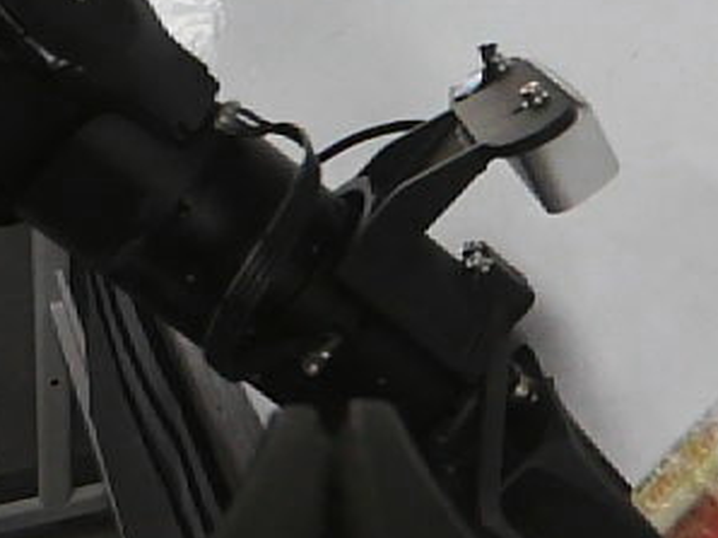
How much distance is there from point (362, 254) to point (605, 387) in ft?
0.454

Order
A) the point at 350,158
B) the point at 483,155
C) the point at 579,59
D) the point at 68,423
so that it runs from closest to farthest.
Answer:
the point at 483,155 < the point at 579,59 < the point at 350,158 < the point at 68,423

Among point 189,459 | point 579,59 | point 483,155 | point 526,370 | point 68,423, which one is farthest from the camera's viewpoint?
point 68,423

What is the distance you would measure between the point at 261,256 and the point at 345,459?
0.204 meters

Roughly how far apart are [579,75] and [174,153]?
22.7 cm

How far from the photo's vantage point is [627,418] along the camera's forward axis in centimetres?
39.8

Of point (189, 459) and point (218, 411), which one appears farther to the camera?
point (189, 459)

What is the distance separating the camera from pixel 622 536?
350 mm

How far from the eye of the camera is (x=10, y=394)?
4.418 feet

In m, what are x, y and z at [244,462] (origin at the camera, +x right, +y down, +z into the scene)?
(-0.045, 0.076, 0.474)

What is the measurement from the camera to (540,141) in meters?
0.301

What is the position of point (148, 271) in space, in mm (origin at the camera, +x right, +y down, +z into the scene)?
(-55, 1, 309)

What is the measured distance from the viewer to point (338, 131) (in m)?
0.546

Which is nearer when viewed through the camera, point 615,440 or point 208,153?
point 208,153

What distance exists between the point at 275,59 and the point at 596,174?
0.320 metres

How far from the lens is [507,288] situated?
334 millimetres

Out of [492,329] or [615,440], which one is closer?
[492,329]

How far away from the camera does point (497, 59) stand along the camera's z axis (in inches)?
13.19

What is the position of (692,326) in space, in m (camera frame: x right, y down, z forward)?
(0.111, 0.019, 0.400)

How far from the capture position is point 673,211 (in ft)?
1.392

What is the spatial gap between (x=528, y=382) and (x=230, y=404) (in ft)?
0.626

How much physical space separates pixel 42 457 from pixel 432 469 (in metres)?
1.145

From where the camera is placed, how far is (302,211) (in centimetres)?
30.2
